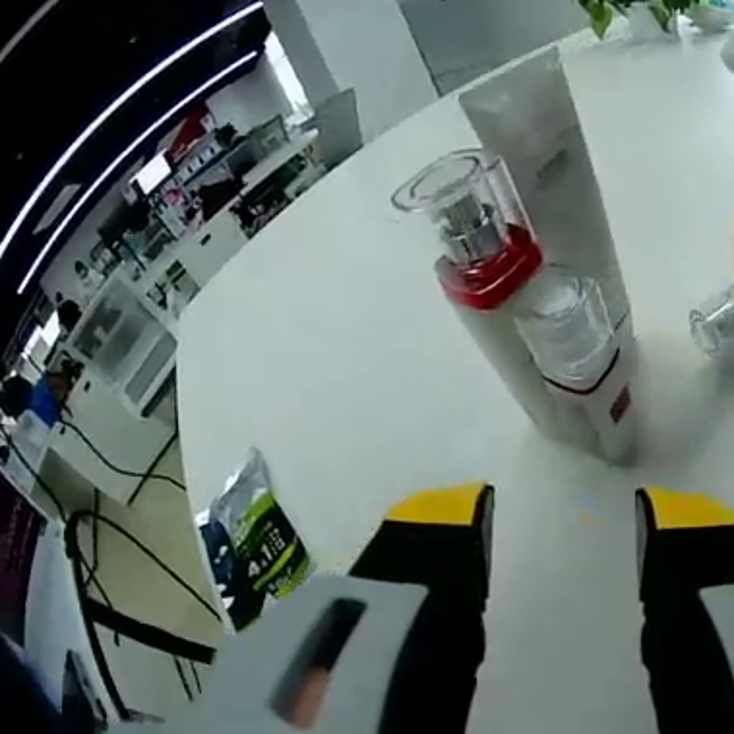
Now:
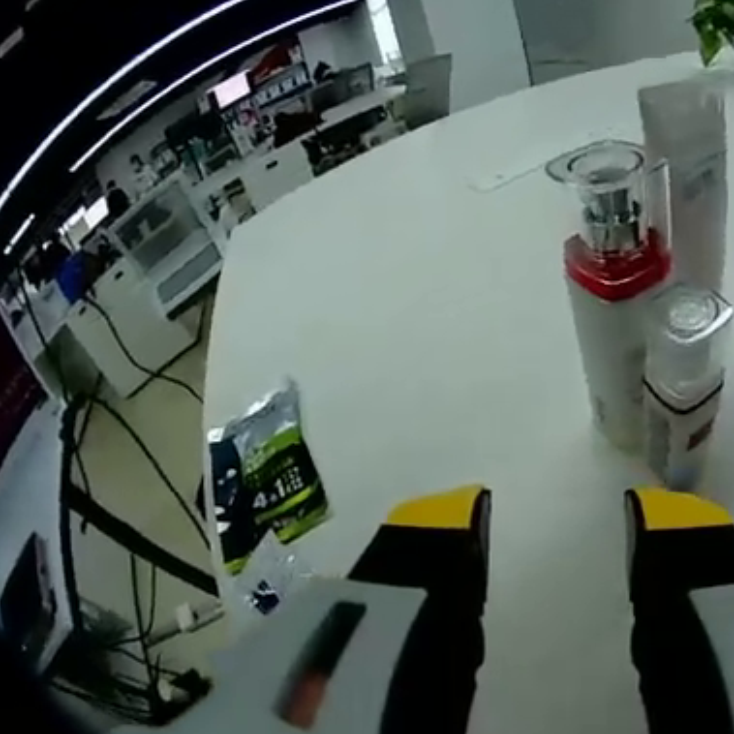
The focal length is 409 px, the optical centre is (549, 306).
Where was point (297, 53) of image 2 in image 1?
[209, 121]
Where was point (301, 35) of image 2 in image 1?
[209, 103]
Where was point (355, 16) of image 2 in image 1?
[257, 71]
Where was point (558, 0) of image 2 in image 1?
[449, 9]
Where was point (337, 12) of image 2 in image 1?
[240, 71]
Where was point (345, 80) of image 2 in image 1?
[259, 138]
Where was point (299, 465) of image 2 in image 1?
[278, 527]
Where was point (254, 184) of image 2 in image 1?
[193, 263]
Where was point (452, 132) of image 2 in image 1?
[363, 166]
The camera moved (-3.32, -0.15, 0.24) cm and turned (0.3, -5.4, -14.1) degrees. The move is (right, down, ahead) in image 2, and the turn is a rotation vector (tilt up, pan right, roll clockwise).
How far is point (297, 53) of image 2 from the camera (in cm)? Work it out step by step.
Match in image 1: (209, 121)
Lens distortion: too large to triangulate
Estimated depth ~ 366.7 cm
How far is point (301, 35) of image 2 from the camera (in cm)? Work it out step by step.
Match in image 1: (209, 103)
Lens distortion: too large to triangulate
Estimated depth ~ 358.7 cm
